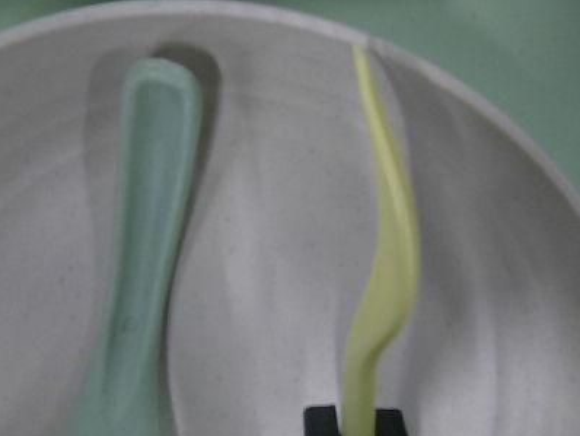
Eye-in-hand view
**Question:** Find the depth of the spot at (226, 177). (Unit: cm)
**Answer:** 15.2 cm.

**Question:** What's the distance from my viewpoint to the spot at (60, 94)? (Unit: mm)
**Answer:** 144 mm.

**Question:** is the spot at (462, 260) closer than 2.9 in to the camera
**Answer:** No.

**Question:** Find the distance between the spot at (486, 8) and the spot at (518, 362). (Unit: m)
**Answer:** 0.084 m.

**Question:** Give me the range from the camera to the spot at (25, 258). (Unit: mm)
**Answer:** 157 mm.

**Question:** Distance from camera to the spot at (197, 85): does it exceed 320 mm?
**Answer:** No.

